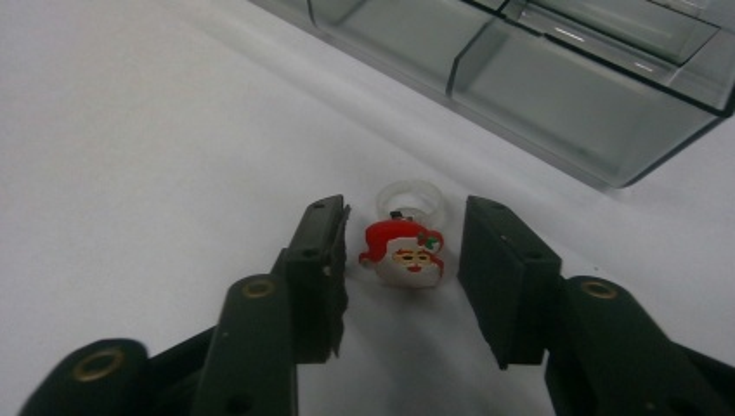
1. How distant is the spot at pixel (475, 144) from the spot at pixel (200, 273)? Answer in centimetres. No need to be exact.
10 cm
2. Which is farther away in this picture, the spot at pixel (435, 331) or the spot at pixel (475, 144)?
The spot at pixel (475, 144)
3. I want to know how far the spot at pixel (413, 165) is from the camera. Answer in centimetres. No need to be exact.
13 cm
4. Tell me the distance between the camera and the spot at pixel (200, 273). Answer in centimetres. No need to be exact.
11 cm
